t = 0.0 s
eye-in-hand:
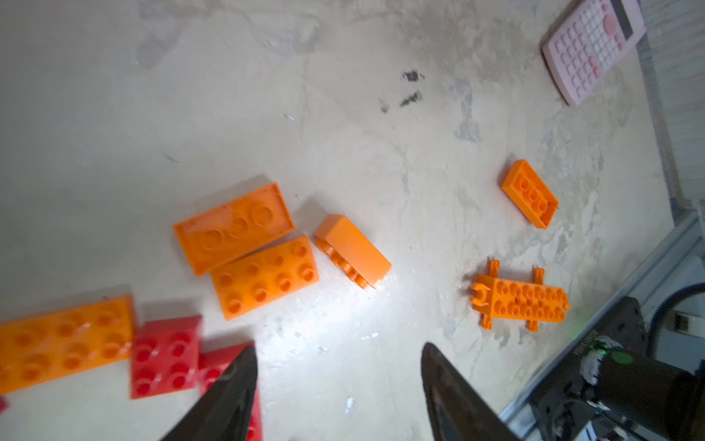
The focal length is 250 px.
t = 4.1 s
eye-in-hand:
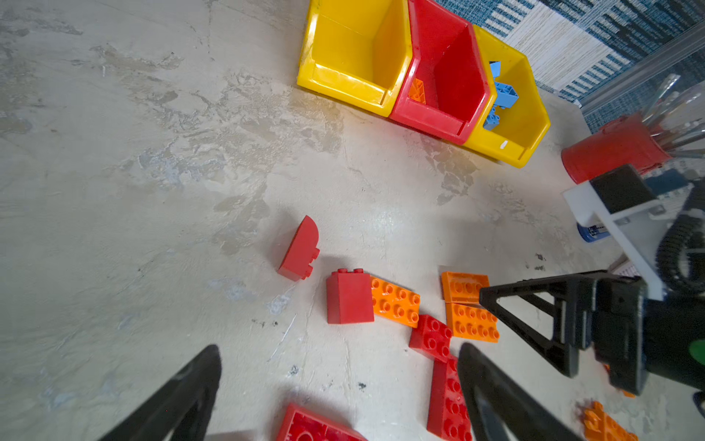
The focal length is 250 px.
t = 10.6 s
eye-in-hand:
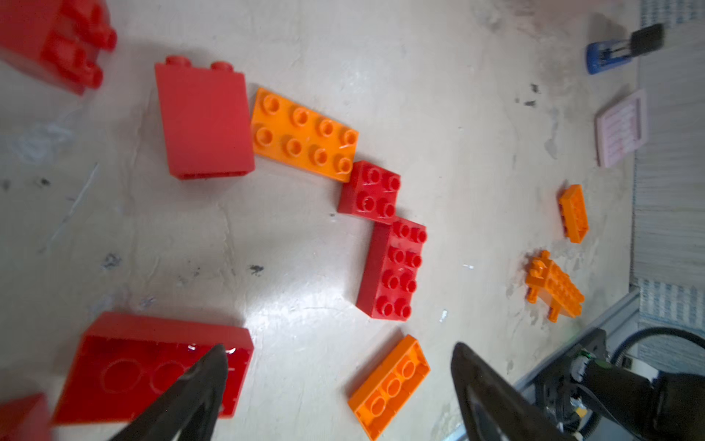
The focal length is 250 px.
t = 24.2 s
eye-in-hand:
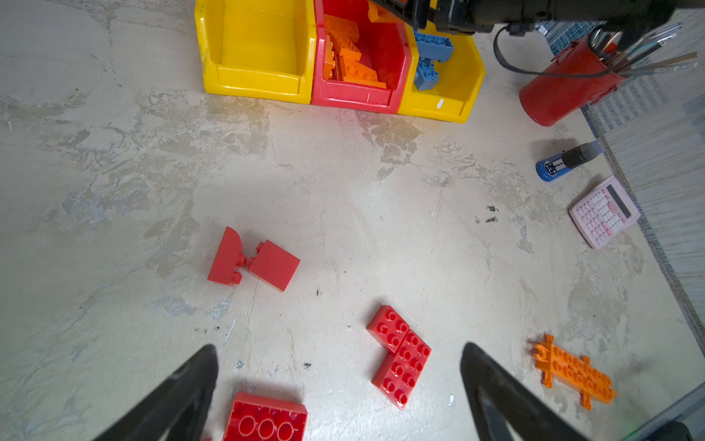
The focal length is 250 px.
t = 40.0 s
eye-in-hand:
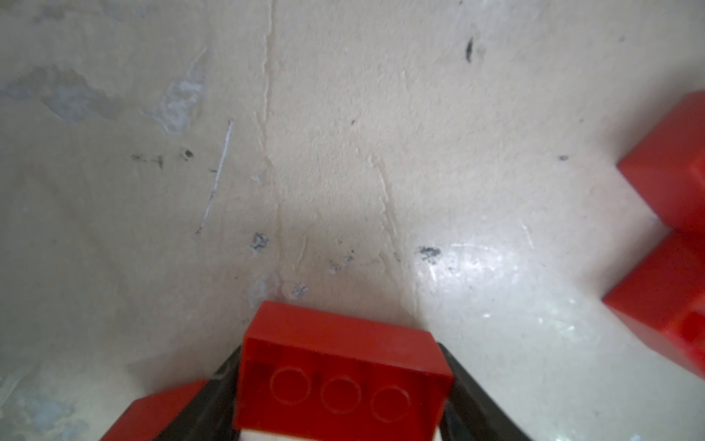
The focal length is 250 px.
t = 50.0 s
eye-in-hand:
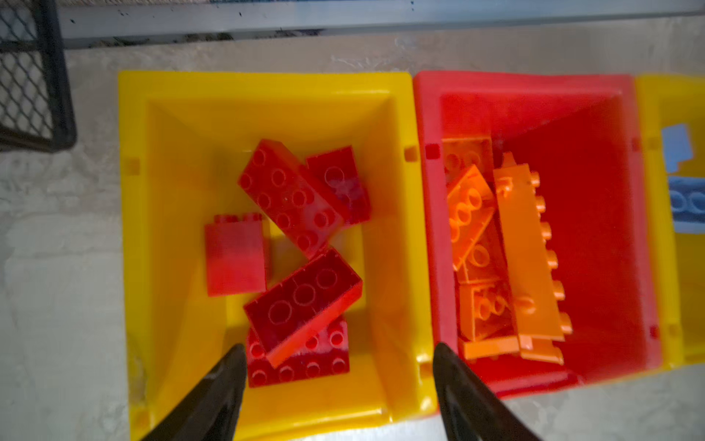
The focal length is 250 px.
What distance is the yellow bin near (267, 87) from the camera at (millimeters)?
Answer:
101 millimetres
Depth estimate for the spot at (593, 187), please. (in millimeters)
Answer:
137 millimetres
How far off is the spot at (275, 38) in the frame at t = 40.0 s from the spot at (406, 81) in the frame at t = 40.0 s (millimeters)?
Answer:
45 millimetres
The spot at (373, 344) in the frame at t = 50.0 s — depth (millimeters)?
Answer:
163 millimetres
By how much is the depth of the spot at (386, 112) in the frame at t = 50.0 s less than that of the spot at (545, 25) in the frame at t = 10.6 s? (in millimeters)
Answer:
163 millimetres
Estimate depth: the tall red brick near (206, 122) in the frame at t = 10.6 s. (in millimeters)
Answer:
99 millimetres
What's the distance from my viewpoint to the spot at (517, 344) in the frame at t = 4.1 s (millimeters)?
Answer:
301 millimetres
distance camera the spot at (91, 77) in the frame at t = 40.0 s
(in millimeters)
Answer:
83 millimetres
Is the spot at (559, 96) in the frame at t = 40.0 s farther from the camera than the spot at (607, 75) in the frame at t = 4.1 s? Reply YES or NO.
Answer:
NO
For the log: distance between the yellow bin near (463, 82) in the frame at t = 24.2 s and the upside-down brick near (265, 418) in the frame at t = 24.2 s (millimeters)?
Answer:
457 millimetres
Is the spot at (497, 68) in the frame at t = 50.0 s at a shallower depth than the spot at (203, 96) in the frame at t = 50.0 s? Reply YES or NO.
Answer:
NO
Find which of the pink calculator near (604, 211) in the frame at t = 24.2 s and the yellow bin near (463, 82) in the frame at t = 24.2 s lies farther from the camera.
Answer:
the pink calculator
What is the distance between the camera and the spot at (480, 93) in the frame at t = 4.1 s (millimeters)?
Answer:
324 millimetres
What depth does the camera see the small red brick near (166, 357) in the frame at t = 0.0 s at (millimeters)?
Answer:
135 millimetres
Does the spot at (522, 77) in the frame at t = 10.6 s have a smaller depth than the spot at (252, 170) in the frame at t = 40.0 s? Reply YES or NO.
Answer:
NO
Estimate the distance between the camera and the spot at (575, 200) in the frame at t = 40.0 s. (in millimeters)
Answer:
89 millimetres
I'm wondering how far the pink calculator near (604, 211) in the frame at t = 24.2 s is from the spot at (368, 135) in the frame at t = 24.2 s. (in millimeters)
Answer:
445 millimetres
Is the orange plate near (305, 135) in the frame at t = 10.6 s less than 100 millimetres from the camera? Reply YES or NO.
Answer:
NO
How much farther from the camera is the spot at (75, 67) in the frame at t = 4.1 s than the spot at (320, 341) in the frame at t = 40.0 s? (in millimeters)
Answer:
142 millimetres
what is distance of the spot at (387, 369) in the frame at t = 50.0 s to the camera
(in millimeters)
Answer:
136 millimetres
